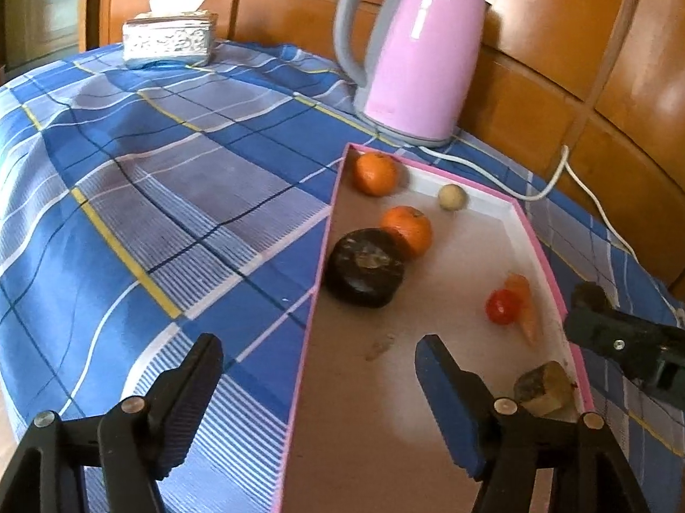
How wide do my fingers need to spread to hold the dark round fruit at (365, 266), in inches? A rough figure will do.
roughly 2 inches
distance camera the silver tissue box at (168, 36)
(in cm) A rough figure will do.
roughly 45 centimeters
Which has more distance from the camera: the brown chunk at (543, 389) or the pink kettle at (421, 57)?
the pink kettle
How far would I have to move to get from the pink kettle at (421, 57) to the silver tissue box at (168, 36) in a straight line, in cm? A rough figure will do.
roughly 44 centimeters
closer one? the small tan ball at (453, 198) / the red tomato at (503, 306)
the red tomato
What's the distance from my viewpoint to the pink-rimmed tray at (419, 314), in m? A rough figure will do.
roughly 0.21 meters
